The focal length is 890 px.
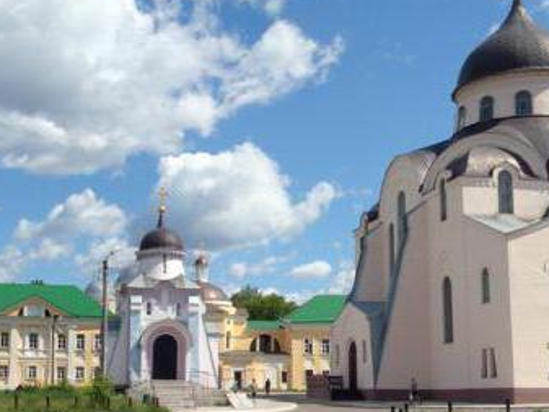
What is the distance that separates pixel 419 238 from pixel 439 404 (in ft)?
32.7

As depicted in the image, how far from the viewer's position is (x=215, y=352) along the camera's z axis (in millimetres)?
47601

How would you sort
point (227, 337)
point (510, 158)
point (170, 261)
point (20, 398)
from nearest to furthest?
point (20, 398) < point (510, 158) < point (170, 261) < point (227, 337)

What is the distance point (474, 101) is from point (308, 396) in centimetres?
1891

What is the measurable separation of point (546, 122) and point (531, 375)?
591 inches

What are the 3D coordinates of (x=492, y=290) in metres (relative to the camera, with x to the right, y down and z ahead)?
(9.11, 3.53, 36.91)

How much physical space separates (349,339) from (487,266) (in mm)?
11730

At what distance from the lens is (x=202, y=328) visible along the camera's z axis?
46.0 m

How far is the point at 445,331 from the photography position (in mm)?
40906

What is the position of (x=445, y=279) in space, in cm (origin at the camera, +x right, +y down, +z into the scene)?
(799, 343, 4142)

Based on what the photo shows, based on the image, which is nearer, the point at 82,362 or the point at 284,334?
the point at 82,362

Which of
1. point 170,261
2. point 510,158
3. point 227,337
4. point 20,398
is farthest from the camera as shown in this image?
point 227,337

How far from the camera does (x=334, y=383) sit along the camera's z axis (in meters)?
47.4

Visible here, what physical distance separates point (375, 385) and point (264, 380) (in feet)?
89.8

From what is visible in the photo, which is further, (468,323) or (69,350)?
(69,350)

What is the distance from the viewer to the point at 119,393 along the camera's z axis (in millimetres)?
41478

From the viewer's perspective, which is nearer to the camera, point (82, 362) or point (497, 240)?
point (497, 240)

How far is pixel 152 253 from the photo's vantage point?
5406 centimetres

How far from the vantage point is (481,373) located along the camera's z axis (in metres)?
37.1

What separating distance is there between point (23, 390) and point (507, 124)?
26680 mm

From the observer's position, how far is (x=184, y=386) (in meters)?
41.3

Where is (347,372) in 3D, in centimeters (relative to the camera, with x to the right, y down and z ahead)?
(390, 884, 4710)

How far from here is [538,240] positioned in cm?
3643
